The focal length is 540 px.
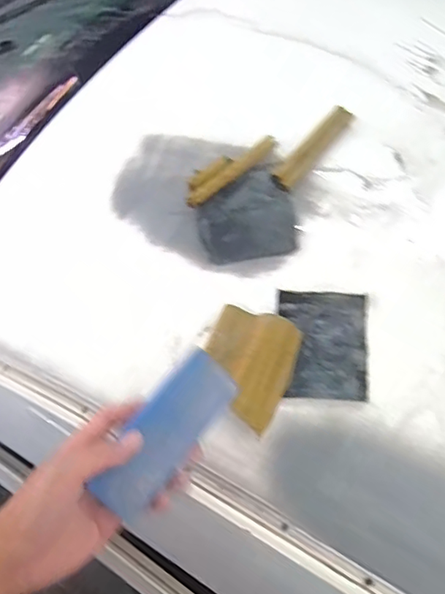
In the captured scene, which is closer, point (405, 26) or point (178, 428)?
point (178, 428)

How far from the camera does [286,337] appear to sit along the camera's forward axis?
0.545 m

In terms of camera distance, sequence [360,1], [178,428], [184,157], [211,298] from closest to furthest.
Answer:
[178,428] → [211,298] → [184,157] → [360,1]

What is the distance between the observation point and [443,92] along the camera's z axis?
2.251ft

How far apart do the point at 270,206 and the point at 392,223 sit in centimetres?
13.9

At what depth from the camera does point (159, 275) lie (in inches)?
24.14

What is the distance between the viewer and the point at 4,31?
1.238m

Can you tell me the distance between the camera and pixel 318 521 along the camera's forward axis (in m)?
0.507

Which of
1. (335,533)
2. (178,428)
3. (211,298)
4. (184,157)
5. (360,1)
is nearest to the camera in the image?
(178,428)

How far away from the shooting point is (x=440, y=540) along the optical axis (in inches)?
19.07

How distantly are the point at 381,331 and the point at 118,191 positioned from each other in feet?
1.182

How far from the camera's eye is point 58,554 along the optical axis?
0.401m

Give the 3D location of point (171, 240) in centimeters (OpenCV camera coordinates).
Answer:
(-6.0, -6.6, 63.2)

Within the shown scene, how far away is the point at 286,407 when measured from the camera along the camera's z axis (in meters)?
0.525

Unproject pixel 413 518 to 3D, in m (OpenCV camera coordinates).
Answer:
(0.174, 0.201, 0.493)

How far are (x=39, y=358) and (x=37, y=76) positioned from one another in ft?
1.836

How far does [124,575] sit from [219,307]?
271mm

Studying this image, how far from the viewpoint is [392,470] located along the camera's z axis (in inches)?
19.95

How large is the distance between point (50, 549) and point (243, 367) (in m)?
0.230

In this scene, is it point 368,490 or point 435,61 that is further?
point 435,61

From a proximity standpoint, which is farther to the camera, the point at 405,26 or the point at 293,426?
the point at 405,26

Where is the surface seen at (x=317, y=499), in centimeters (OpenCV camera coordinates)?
(9.0, 19.1, 51.2)

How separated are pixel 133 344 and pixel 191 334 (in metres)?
0.064
